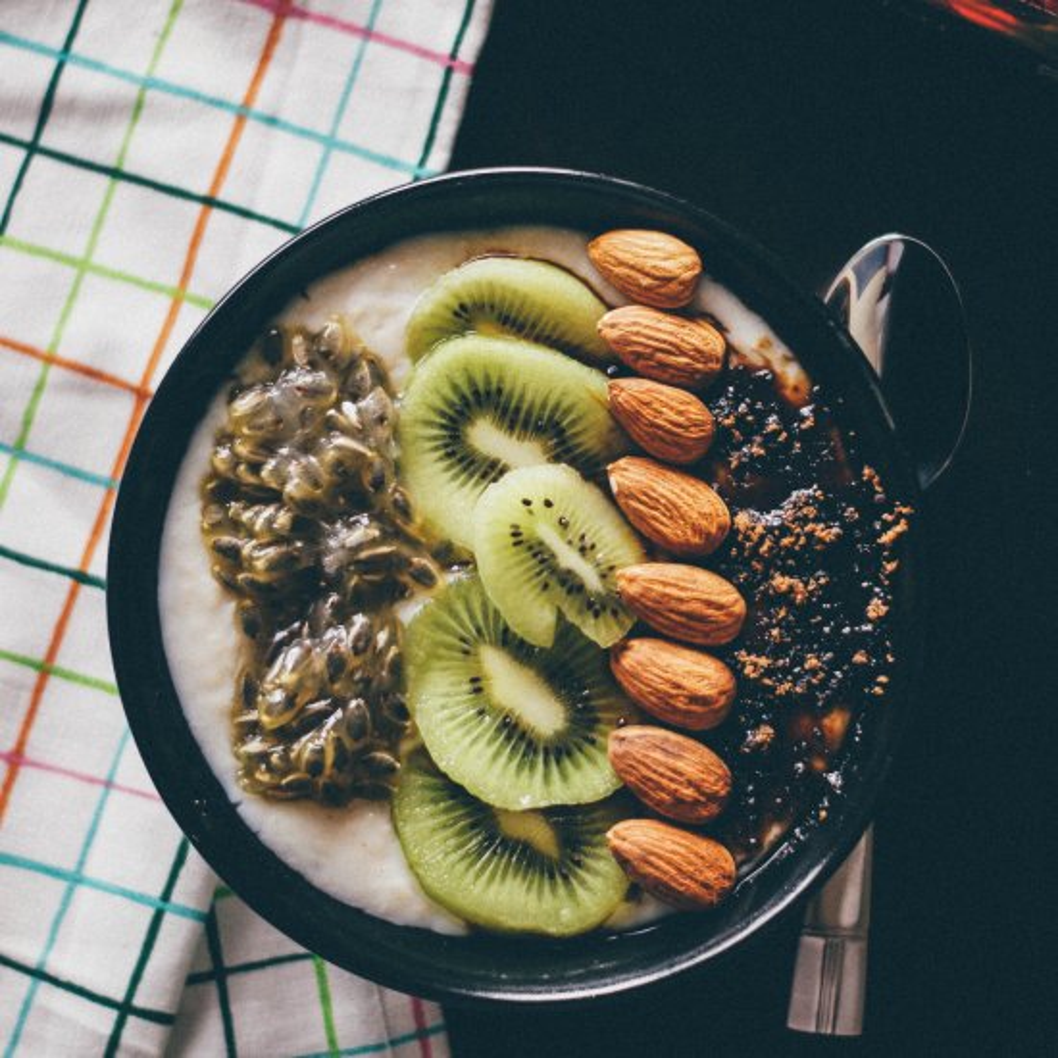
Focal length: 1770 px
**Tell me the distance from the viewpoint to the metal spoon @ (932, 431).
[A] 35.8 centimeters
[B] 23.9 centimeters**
A

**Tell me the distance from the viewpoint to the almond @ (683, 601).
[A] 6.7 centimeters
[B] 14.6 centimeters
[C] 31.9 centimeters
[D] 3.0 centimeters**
C

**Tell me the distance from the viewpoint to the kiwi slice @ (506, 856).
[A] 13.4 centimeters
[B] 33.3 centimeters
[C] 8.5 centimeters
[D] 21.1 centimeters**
B

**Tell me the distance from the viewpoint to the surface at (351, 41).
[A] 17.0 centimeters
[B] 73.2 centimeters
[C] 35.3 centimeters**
C

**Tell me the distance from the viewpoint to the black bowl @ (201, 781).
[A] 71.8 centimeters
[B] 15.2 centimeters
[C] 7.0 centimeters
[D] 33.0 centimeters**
D

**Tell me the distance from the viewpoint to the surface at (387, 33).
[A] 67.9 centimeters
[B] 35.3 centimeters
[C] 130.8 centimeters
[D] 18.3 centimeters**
B

